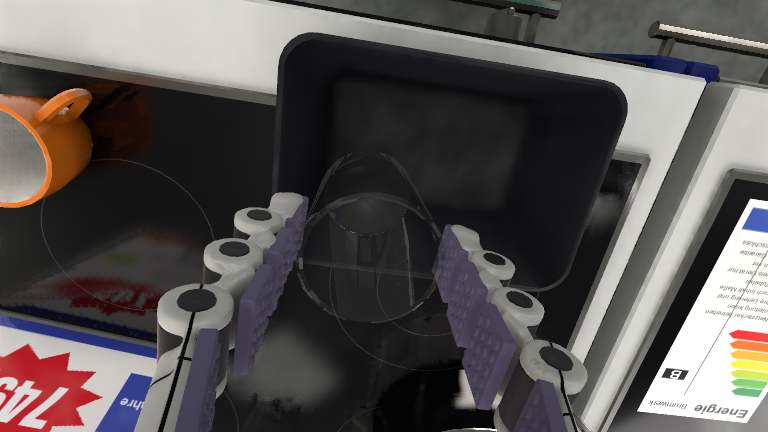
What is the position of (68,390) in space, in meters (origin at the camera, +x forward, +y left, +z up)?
(0.345, 0.265, -0.147)

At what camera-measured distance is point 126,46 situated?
0.994ft

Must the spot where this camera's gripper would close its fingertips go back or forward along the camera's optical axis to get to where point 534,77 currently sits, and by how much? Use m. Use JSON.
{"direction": "forward", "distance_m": 0.081}

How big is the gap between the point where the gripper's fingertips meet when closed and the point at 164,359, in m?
0.080

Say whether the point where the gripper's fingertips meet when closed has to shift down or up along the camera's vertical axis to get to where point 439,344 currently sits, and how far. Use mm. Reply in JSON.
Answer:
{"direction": "down", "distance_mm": 113}

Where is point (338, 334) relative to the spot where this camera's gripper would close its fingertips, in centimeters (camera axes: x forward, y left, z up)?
(25.2, 4.1, -10.1)

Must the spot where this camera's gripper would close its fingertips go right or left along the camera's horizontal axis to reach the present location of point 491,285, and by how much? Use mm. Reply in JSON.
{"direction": "right", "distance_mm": 36}

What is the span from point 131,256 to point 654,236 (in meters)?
0.481

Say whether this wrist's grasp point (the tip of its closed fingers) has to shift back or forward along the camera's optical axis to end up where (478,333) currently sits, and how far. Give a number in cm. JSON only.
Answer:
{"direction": "back", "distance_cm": 3.4}

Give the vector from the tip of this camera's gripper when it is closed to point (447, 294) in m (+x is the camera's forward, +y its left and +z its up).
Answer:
(0.001, -0.027, -0.014)

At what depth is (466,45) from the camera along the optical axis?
0.307 meters

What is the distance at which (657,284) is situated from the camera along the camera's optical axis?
39.2 centimetres

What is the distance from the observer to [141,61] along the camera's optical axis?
30.7cm

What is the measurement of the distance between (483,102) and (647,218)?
222 mm

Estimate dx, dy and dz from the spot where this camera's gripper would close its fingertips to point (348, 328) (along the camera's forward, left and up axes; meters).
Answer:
(0.250, 0.031, -0.095)

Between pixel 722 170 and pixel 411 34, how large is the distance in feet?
0.944

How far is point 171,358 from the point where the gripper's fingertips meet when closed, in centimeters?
8.0

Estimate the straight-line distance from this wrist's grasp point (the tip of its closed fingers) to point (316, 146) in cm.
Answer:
17.3

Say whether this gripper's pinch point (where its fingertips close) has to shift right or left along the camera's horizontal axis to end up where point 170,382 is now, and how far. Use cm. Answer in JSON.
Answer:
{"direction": "left", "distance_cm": 3.2}

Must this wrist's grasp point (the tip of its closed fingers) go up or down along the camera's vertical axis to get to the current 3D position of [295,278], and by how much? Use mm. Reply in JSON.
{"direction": "down", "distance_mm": 43}
